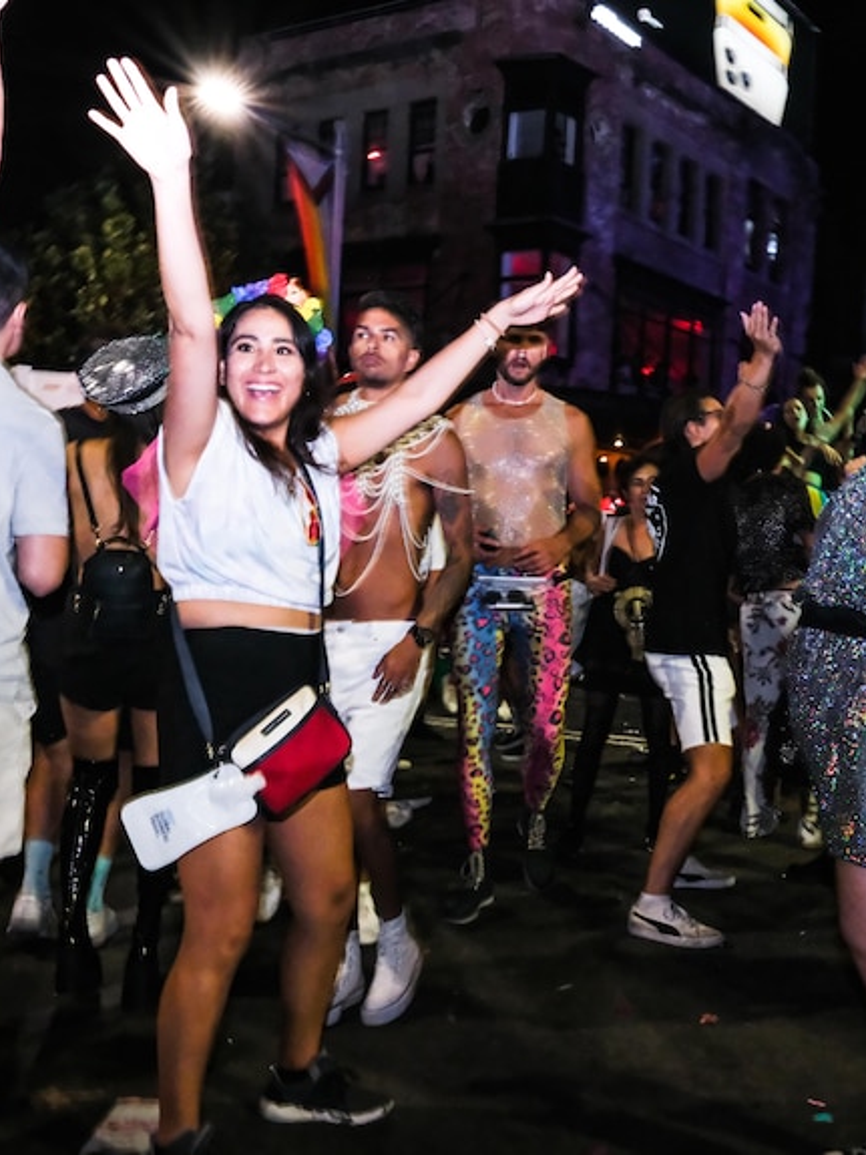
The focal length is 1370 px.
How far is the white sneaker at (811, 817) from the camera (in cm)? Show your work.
Edge pixels: (809, 794), (816, 848)
Physical size parallel to the image plane ≈ 28.0 cm
Size in pixels = √((816 − 809)² + (848 − 794)²) = 54 px
Depth = focal length × physical size / size in pixels = 1370 × 28.0 / 54 = 710.4 cm
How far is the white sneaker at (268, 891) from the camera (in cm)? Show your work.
Edge pixels: (272, 867), (262, 923)
Physical size parallel to the image plane ≈ 23.3 cm
Size in pixels = √((272 − 262)² + (923 − 867)²) = 57 px
Depth = focal length × physical size / size in pixels = 1370 × 23.3 / 57 = 560.0 cm
